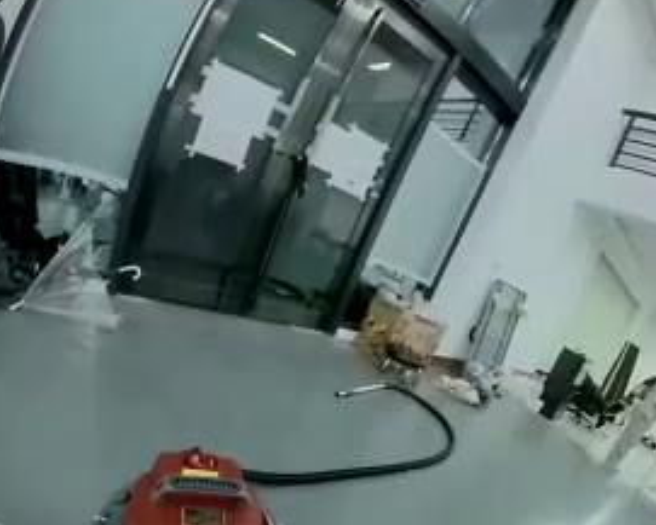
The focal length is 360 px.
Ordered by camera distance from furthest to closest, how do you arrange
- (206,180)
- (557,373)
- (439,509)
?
(557,373)
(206,180)
(439,509)

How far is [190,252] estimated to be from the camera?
250.3 cm

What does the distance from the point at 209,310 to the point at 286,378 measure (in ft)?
3.06

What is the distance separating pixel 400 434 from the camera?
1.76 metres

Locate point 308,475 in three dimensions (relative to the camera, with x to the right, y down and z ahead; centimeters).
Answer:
(-9.7, 75.0, 117.3)

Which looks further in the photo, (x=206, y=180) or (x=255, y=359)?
(x=206, y=180)

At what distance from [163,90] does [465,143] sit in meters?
2.54

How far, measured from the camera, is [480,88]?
3.22m

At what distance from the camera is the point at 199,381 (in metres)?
1.64

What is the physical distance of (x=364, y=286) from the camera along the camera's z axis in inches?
127.33

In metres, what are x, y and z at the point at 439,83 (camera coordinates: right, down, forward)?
(0.831, -1.499, 2.945)

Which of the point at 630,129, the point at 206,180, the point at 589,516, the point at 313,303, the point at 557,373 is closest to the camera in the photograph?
the point at 589,516

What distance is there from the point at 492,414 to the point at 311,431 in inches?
75.47

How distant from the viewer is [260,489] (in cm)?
105.4

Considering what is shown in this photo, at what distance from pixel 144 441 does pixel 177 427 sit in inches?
6.20

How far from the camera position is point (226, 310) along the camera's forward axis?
8.843ft

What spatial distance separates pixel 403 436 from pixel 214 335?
4.224 feet

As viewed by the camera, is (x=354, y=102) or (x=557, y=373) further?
(x=557, y=373)

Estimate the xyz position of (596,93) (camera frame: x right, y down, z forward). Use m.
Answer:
(2.719, -2.060, 3.392)

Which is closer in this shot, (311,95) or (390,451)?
(390,451)

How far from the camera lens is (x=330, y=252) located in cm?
297.7

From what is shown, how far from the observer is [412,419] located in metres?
2.01

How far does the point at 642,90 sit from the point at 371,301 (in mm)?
4398
